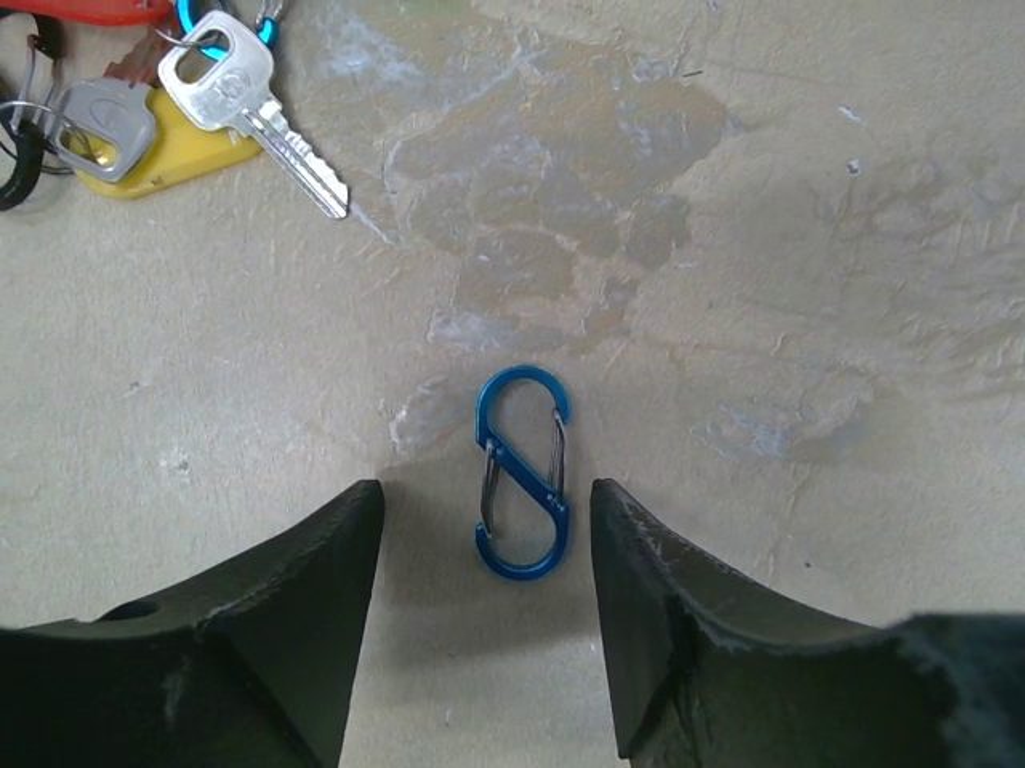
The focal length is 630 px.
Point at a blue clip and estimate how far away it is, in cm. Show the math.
Pixel: (546, 492)
Edges: (522, 365), (522, 580)
Apparent span = 580 − 365 = 215 px
Real span ≈ 5.3 cm
Depth = focal length × real span / apparent span = 630 × 5.3 / 215 = 15.5 cm
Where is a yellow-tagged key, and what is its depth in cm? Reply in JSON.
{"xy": [186, 152], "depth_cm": 14.6}
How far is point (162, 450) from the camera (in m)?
0.15
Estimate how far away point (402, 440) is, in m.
0.15
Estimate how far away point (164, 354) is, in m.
0.15
